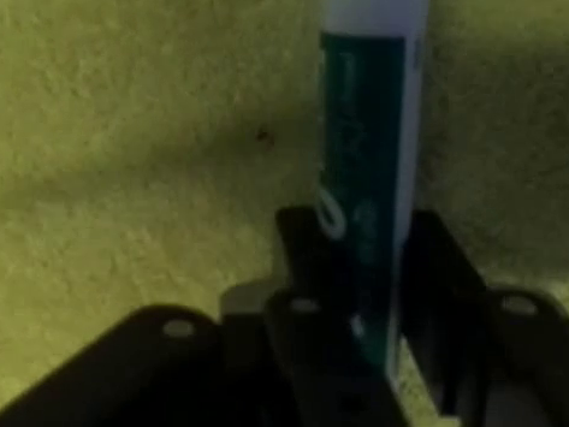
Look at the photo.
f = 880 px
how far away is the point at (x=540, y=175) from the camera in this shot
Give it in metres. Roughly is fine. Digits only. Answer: 0.18
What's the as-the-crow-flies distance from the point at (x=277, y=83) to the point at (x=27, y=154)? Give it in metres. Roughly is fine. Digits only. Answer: 0.05
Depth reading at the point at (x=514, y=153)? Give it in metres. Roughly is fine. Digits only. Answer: 0.18
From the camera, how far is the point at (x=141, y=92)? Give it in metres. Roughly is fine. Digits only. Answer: 0.17
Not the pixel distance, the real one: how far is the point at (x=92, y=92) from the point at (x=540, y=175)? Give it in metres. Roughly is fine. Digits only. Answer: 0.09
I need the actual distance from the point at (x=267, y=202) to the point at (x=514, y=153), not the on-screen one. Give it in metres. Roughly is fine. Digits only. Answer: 0.05
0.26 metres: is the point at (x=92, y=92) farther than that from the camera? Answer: no
